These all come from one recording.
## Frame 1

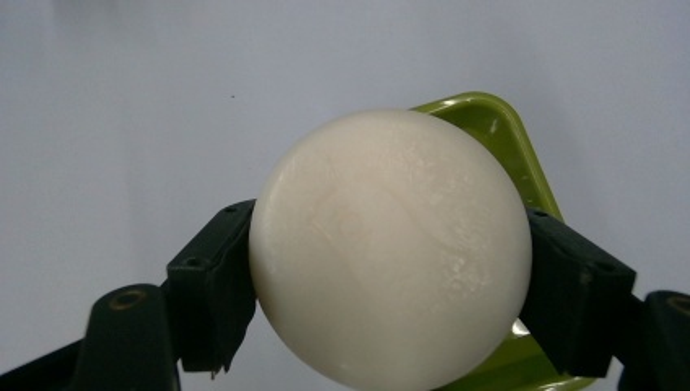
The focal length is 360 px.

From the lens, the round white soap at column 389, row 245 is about 72 millimetres away.
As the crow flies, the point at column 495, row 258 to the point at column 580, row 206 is 141 millimetres.
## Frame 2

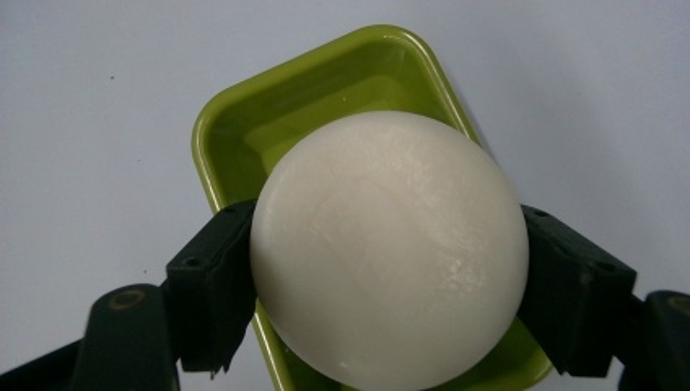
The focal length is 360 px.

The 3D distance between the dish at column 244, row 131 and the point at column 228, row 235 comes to 72 millimetres.
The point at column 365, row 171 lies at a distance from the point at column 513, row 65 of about 117 millimetres.
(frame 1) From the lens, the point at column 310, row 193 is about 76 millimetres away.
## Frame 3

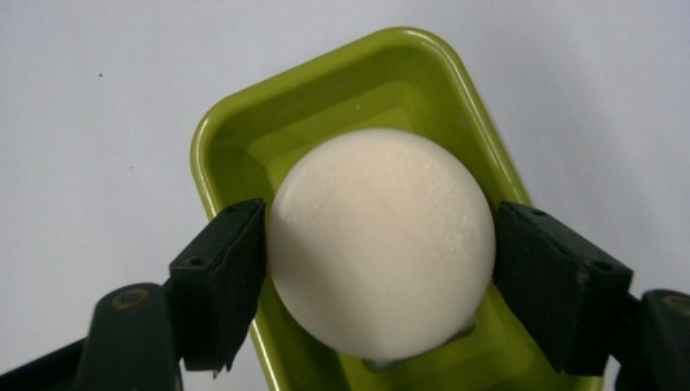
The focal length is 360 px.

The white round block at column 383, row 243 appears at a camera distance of 77 millimetres.
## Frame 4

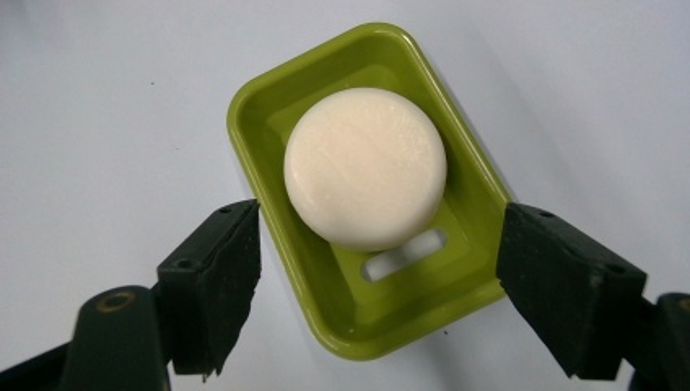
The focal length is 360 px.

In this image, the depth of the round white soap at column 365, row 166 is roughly 134 millimetres.
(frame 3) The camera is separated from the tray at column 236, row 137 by 120 millimetres.
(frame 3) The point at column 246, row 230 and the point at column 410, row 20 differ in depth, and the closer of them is the point at column 246, row 230.
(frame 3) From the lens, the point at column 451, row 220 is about 76 millimetres away.
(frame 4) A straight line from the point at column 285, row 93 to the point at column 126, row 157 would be 106 millimetres long.
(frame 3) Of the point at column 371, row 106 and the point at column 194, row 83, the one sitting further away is the point at column 194, row 83.
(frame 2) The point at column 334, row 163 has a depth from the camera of 76 millimetres.
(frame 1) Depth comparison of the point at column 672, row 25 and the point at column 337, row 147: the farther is the point at column 672, row 25.
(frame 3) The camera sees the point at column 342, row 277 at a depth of 78 millimetres.
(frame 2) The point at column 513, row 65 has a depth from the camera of 153 millimetres.
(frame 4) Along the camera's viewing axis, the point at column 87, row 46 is 221 millimetres out.
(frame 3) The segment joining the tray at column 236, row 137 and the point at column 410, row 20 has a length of 89 millimetres.
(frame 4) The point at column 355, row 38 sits 157 millimetres from the camera.
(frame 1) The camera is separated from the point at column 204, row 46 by 217 millimetres.
